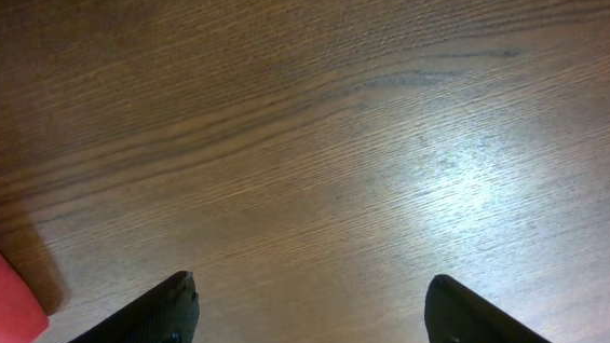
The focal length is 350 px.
Operator: Order pixel (73, 261) and pixel (580, 330) by distance to the camera: which is closest?
Robot: Pixel (73, 261)
Operator: Do you think pixel (162, 113) or pixel (475, 297) is closer to the camera?
Robot: Pixel (475, 297)
Operator: Quick one: depth of pixel (449, 66) (centimeters)?
Robot: Approx. 20.6 cm
Operator: Distance from pixel (580, 330) to pixel (228, 241) (centimeters)?
Robot: Approx. 33.6 cm
Operator: From this vantage point, how far off is pixel (228, 241) (centimeters)?
Robot: Approx. 24.4 cm
Operator: Tell me the distance from the viewpoint to pixel (484, 271). Answer in centimeters.
Robot: Approx. 27.9 cm
Operator: Kindly provide the distance between pixel (475, 297) and pixel (484, 271). Answer in centimeters.
Robot: Approx. 23.5 cm
